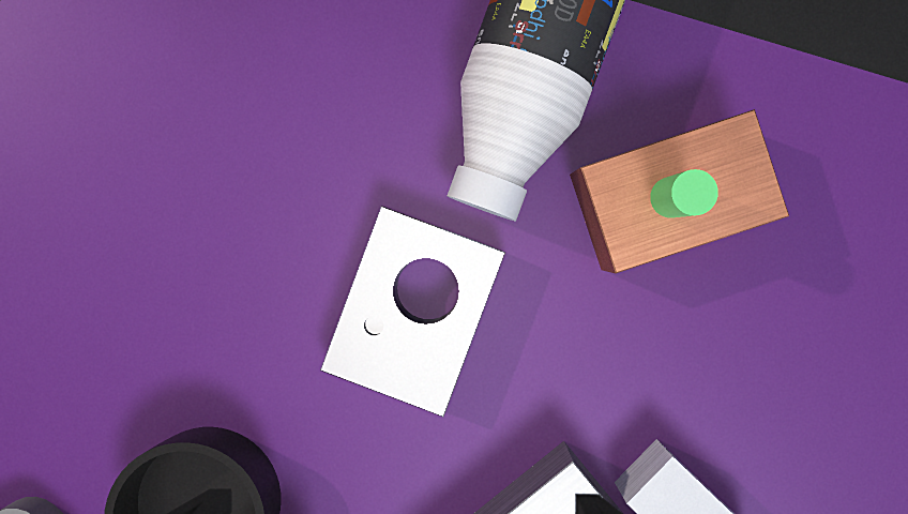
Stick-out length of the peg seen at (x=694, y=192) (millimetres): 33
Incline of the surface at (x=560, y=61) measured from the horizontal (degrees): 21
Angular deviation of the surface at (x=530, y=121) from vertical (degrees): 62
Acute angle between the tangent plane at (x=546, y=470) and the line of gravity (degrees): 0
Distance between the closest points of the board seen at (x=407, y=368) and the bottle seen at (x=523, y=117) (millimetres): 13
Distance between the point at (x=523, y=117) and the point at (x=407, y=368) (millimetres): 114
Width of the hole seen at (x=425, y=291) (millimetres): 28
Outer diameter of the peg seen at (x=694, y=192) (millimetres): 16
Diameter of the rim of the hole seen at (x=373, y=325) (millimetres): 8
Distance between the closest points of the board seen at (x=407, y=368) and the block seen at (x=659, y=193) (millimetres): 38
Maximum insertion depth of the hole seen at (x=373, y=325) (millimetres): 5
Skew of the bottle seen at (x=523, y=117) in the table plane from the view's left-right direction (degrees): 70
